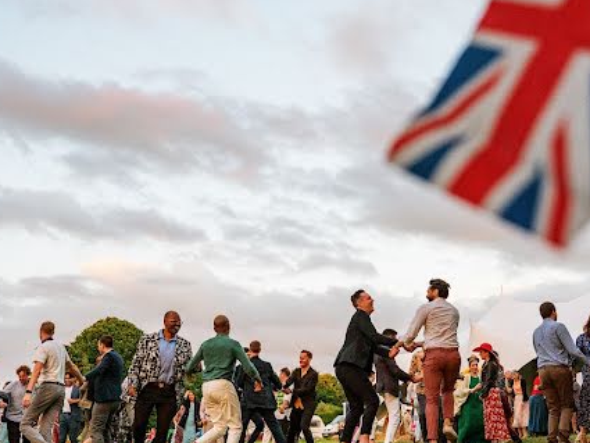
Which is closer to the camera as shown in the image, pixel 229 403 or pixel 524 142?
pixel 524 142

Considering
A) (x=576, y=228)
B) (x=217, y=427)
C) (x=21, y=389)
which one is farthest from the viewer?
(x=21, y=389)

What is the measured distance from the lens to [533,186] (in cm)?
275

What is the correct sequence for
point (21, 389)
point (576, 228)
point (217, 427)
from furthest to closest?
point (21, 389) → point (217, 427) → point (576, 228)

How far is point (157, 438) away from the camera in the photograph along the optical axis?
561 inches

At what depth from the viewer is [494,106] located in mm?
2822

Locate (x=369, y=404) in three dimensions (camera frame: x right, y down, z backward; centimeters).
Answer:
(109, 264, -1328)

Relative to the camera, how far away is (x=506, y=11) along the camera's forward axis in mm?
2857

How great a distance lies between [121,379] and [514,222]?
14.4 m

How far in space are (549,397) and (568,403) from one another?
324 millimetres

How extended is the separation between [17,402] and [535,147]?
17225 millimetres

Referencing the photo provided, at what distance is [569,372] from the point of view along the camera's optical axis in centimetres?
1496

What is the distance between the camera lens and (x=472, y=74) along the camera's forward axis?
287 cm

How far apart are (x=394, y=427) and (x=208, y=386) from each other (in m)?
3.19

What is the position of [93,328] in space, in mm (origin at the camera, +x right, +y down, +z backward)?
(-14708, 7831, -68496)

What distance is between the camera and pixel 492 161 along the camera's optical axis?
9.16 feet

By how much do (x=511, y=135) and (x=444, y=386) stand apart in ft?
37.4

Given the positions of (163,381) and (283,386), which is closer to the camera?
(163,381)

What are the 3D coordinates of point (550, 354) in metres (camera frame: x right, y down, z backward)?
(4.20, 2.19, -15.00)

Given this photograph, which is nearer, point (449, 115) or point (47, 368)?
point (449, 115)

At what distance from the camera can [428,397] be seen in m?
13.4

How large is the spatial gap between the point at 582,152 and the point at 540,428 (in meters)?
23.5

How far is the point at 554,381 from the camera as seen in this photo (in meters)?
15.0
